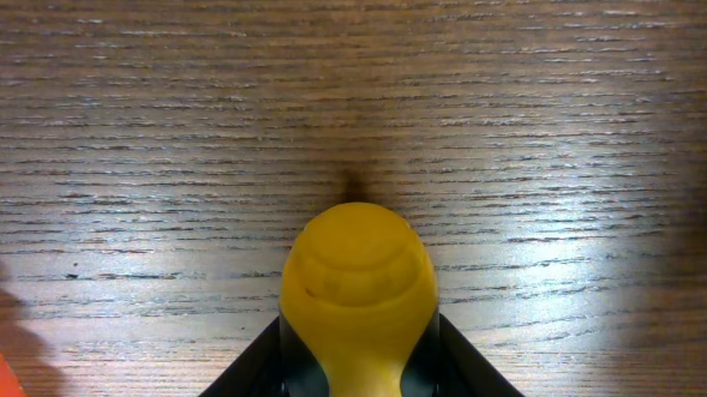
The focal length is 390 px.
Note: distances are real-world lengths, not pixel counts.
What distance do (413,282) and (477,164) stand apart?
0.086ft

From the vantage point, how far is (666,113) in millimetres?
69

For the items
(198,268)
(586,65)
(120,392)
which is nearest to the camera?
(586,65)

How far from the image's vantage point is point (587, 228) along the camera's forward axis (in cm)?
8.2

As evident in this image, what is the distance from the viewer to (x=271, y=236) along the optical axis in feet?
0.274

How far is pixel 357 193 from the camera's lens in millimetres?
78

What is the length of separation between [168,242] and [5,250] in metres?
0.036

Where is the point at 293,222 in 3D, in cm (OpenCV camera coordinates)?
(-1.2, 0.5, 8.2)

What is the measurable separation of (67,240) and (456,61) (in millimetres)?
87

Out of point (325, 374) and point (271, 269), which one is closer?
point (325, 374)

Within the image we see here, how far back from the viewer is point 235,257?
3.40 inches

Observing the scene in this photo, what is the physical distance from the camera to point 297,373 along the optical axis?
70 mm

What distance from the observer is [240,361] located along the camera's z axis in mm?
69

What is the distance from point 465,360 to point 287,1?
67 mm

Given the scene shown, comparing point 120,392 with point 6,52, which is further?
point 120,392

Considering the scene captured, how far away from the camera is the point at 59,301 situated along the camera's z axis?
93 mm

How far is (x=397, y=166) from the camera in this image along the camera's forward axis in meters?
0.076

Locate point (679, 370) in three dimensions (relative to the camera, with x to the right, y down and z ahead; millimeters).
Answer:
(90, 47, 104)

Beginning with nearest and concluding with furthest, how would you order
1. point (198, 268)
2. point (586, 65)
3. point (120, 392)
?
point (586, 65), point (198, 268), point (120, 392)

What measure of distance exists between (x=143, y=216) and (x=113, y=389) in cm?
6.1

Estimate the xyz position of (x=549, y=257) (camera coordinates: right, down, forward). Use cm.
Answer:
(4.4, 1.3, 8.6)

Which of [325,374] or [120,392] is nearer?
[325,374]
